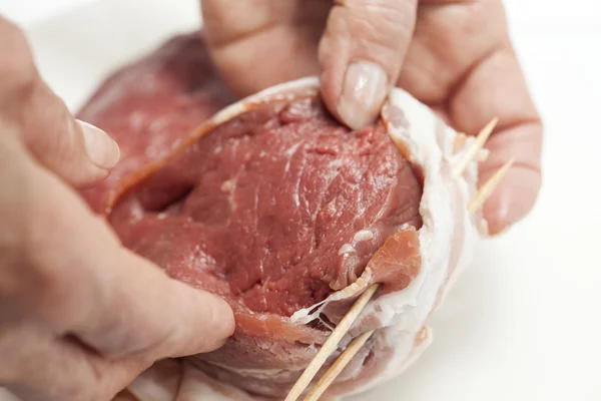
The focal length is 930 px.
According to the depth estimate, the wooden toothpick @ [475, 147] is 198 millimetres from the camera.
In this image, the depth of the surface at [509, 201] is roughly 217 millimetres.
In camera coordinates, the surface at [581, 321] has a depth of 224 millimetres.
